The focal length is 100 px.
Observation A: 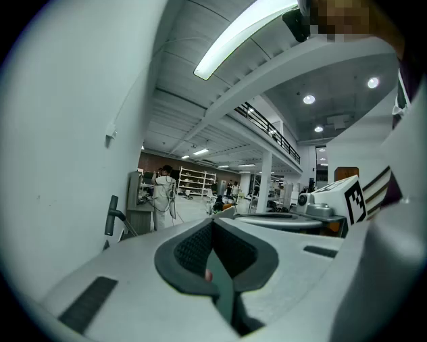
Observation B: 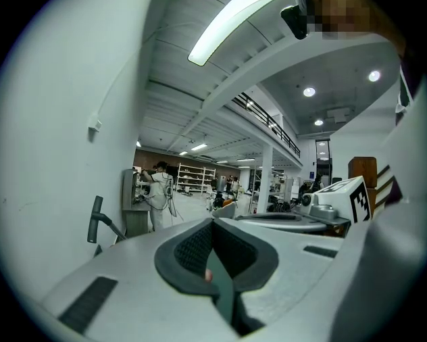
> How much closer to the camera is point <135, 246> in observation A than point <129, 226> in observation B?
977 millimeters
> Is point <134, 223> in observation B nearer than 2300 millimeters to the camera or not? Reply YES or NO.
YES
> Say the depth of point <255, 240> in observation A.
about 62 millimeters
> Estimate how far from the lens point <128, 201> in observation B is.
about 996 millimeters
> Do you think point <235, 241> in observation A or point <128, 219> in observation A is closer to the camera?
point <235, 241> in observation A
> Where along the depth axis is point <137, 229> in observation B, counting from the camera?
about 1087 millimeters
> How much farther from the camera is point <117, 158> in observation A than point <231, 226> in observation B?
581 millimeters
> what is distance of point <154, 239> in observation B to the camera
about 63 millimeters
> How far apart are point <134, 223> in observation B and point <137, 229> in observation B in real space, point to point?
about 106 millimeters
